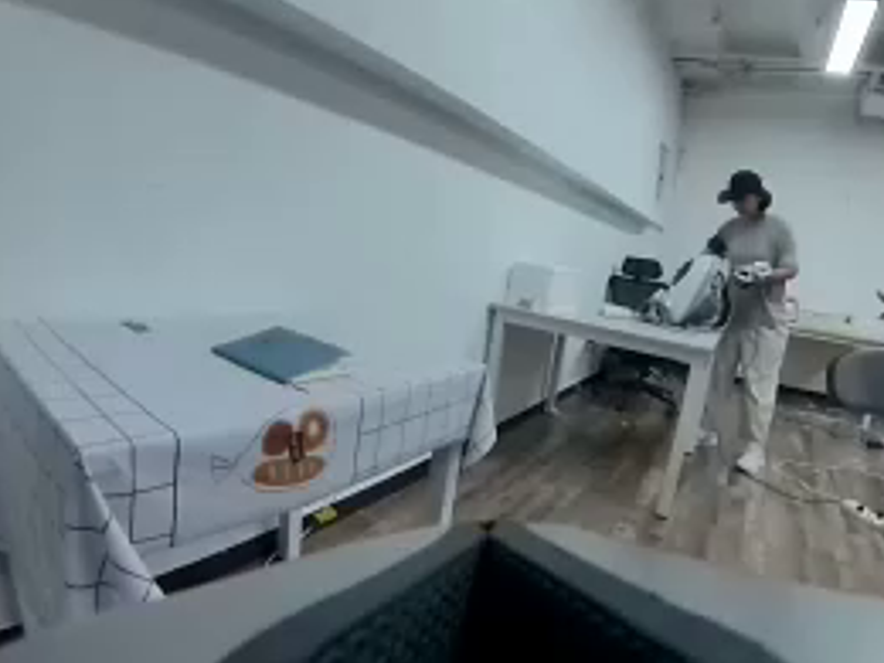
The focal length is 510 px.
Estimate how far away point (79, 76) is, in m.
0.762
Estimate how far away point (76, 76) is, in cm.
75.6
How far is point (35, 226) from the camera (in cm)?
74.8
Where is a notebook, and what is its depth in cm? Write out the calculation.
Location: (290, 358)
Opposite edges: (219, 355), (345, 355)
Size in the image = 345 − 219 = 126 px
Physical size ≈ 21.4 cm
Distance = focal length × physical size ÷ size in the image = 510 × 21.4 ÷ 126 = 86.6 cm
